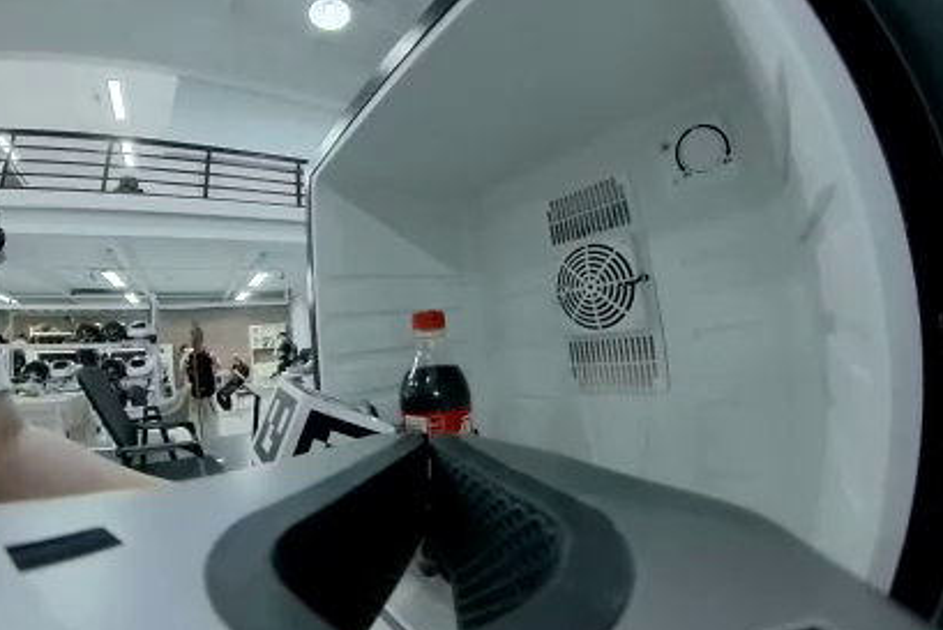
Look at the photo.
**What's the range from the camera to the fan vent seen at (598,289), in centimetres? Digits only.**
31.9

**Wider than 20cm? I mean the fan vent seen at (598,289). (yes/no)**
No.

